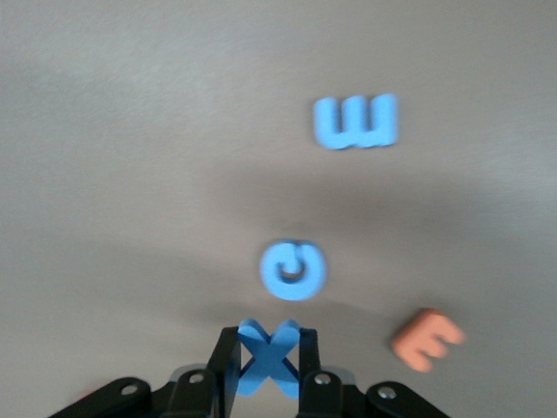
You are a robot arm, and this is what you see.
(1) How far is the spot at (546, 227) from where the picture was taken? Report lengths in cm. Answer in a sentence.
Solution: The distance between the lens and the spot at (546, 227) is 18.9 cm.
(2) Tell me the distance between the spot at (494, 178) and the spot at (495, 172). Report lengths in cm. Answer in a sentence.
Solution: Between the spot at (494, 178) and the spot at (495, 172), the distance is 0.3 cm.
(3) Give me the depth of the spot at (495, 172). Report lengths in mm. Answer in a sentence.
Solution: The camera sees the spot at (495, 172) at a depth of 186 mm.
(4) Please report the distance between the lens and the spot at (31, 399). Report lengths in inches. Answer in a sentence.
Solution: Along the camera's viewing axis, the spot at (31, 399) is 8.8 in out.
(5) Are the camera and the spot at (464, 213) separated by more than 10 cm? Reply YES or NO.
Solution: YES
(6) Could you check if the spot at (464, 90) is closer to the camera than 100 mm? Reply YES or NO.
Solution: NO
